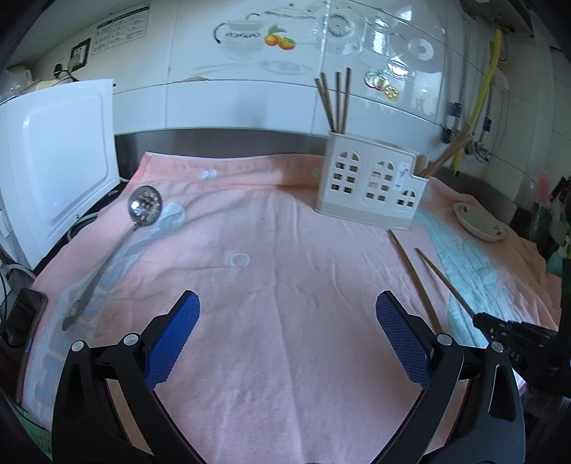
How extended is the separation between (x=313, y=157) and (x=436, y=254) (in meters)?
0.31

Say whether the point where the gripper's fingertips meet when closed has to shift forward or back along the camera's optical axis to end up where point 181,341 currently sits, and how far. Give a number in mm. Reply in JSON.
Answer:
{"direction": "back", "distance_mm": 48}

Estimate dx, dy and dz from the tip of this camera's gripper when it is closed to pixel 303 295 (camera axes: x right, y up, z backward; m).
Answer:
(0.016, -0.034, -0.095)

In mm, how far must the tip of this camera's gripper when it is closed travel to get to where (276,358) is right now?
80

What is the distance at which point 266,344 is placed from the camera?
0.17 metres

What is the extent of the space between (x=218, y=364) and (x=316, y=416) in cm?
8.9

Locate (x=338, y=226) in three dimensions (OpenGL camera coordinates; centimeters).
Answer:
(8.2, 0.8, -35.7)

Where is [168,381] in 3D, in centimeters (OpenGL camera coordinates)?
(-9.4, -11.9, -12.4)

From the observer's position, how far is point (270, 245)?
0.952ft

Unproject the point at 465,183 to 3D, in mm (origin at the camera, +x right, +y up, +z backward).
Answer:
(560, 150, -515)

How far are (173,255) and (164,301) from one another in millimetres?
71

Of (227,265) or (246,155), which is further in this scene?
(246,155)

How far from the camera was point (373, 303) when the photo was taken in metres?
0.23

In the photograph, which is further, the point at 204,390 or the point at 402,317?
the point at 204,390

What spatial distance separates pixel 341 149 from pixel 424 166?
17.4 cm

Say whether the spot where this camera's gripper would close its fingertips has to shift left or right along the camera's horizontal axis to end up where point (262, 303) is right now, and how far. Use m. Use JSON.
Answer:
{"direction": "left", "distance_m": 0.025}

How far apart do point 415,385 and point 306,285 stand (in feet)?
0.53

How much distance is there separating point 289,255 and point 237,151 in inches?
10.71

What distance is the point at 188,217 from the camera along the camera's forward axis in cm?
31.2

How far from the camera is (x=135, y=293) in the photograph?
184 mm

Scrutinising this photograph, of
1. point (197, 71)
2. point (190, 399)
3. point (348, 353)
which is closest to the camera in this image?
point (190, 399)

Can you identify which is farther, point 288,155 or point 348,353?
point 288,155

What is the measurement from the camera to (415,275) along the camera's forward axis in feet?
0.88

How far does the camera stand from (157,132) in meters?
0.39

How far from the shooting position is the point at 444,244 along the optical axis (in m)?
0.36

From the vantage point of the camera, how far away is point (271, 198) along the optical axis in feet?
1.32

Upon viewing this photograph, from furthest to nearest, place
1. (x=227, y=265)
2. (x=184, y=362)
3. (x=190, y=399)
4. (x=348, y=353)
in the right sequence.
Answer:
(x=227, y=265)
(x=348, y=353)
(x=184, y=362)
(x=190, y=399)
